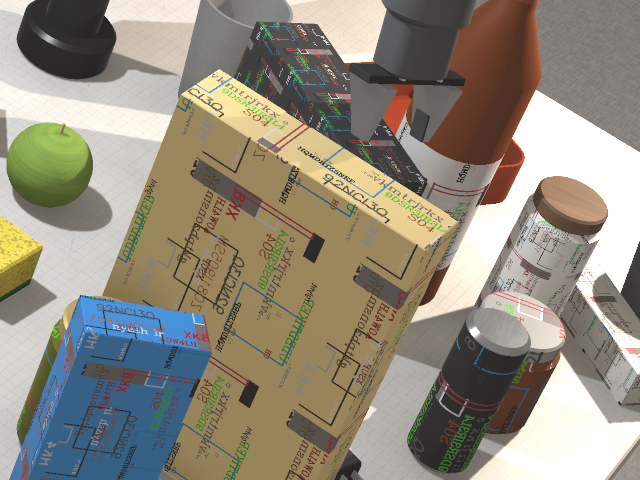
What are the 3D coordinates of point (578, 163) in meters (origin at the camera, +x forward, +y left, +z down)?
(2.421, -0.248, -0.073)

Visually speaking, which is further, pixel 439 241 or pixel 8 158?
pixel 8 158

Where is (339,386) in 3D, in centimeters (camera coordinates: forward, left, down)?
(175.9, -1.4, 10.2)

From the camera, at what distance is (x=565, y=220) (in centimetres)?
205.8

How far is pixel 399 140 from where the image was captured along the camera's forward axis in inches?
81.67

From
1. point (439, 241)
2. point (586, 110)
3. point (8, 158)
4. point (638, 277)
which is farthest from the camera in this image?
point (586, 110)

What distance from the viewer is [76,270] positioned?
2016 millimetres

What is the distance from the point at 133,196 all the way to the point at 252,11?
236mm

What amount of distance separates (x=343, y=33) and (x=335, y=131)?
0.44 m

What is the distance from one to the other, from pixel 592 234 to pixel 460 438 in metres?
0.23

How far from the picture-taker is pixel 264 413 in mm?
1799

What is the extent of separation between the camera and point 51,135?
2.04 m

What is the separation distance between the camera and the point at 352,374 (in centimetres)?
174.9

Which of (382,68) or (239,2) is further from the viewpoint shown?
(239,2)

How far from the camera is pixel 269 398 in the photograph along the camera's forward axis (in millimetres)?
1792

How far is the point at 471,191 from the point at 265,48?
0.694 ft

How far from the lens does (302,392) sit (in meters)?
1.78
